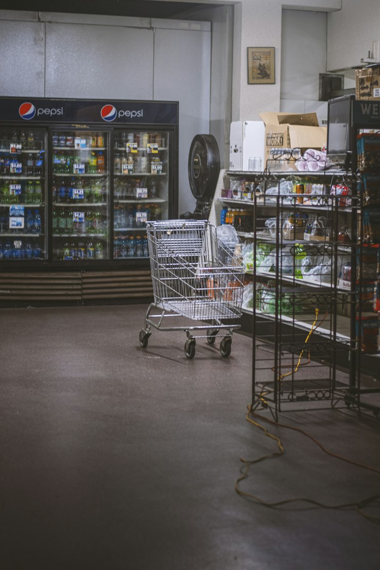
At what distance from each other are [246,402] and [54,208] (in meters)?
4.92

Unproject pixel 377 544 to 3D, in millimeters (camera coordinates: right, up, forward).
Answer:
(734, -1016, 3315)

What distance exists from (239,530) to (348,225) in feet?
14.6

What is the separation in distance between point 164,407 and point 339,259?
2.34 meters

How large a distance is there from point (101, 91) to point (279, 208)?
16.7ft

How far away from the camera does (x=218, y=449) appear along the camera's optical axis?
448cm

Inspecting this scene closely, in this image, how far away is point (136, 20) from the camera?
10032 millimetres

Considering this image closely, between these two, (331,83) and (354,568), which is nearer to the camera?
(354,568)

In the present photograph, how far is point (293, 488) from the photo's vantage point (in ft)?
12.9

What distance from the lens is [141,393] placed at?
5705 millimetres

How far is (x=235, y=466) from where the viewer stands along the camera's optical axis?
4217 millimetres

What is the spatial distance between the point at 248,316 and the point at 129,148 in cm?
278

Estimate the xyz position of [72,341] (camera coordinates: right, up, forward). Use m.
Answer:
(-1.05, -0.51, 7.53)

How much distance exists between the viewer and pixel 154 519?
11.6 ft

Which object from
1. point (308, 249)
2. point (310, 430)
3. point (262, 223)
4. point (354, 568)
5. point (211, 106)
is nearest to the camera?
point (354, 568)

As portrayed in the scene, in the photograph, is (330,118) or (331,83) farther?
(331,83)

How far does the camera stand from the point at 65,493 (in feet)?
12.5

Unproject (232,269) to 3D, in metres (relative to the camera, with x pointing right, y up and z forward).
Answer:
(0.35, 0.13, 6.94)

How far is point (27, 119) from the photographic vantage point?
30.8 ft

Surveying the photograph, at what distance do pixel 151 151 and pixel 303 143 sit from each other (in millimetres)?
2326

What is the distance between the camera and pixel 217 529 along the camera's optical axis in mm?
3421

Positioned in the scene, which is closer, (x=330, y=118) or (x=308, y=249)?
(x=330, y=118)

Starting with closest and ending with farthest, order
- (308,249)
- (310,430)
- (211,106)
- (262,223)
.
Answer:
(310,430), (308,249), (262,223), (211,106)
